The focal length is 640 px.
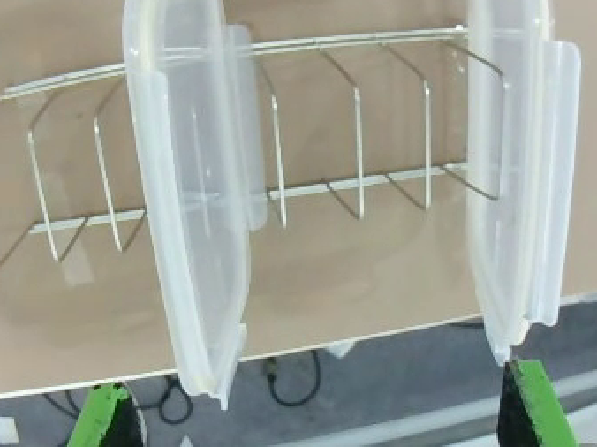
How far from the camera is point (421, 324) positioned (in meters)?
0.452

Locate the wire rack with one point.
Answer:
(352,182)

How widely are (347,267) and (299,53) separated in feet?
0.475

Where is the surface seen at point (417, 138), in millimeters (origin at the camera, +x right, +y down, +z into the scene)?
(75, -54, 400)

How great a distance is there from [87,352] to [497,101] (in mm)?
311

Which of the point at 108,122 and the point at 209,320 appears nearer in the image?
the point at 209,320

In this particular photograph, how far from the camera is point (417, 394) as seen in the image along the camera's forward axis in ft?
5.387

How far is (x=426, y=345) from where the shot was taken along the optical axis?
1.585 meters

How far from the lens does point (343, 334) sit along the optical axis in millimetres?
446

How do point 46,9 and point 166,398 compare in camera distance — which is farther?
point 166,398

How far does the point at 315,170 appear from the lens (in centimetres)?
39.8

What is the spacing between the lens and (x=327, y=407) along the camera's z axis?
160.8 centimetres

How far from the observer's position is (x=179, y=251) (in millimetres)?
233

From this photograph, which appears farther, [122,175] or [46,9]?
[122,175]

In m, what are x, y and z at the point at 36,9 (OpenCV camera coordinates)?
(-0.153, -0.124, 0.337)

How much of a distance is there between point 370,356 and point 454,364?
0.795 feet

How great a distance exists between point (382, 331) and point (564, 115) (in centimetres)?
25.3

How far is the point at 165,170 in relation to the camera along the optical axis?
0.224 m
